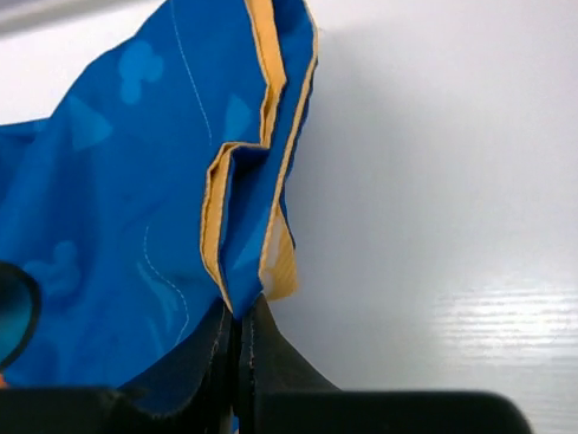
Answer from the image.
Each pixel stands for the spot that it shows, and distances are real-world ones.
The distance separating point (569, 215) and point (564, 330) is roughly 2.6 inches.
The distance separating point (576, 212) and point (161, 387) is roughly 11.0 inches.
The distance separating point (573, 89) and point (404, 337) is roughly 7.2 inches.
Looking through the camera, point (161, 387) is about 3.0 inches away.
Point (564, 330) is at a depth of 10.5 inches.
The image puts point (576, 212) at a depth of 11.1 inches.
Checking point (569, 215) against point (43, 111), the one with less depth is point (569, 215).
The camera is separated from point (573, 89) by 11.7 inches.
